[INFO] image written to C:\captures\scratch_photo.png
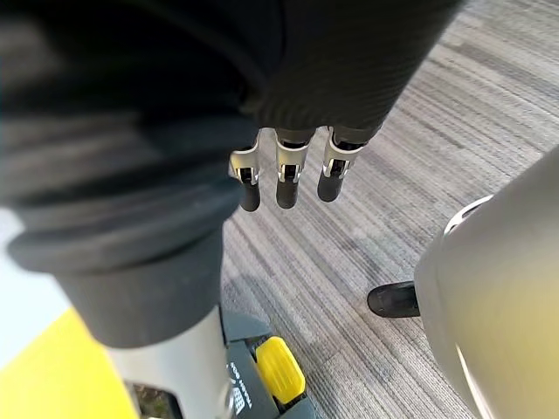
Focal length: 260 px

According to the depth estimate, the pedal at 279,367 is 54 cm from the camera.
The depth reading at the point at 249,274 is 69 cm.
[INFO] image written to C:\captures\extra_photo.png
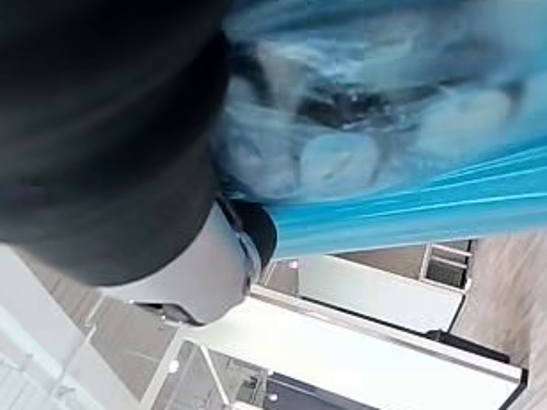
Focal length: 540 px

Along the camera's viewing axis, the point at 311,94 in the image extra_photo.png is 9 cm out.
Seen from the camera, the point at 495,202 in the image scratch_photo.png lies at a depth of 13 cm.
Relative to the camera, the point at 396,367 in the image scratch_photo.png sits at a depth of 51 cm.
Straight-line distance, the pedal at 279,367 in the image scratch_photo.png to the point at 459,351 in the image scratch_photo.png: 47 cm.
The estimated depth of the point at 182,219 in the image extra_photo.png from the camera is 8 cm.
